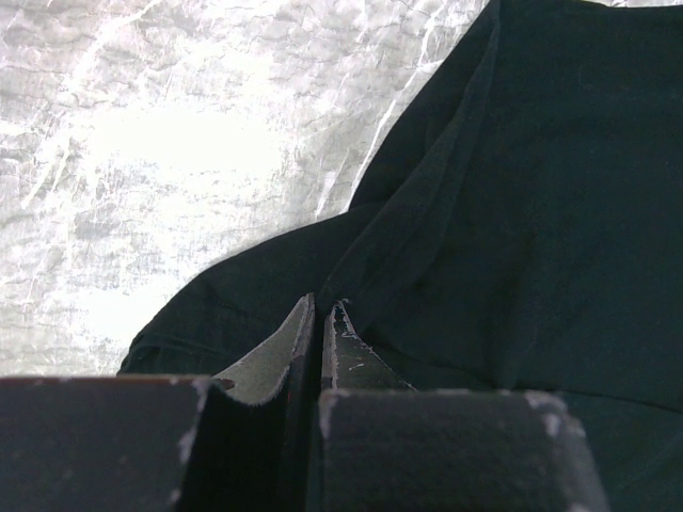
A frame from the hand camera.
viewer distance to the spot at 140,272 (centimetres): 21.0
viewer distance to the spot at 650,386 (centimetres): 26.2
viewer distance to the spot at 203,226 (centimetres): 21.2
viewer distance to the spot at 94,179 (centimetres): 20.2
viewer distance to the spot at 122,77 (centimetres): 19.9
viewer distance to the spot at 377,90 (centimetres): 21.8
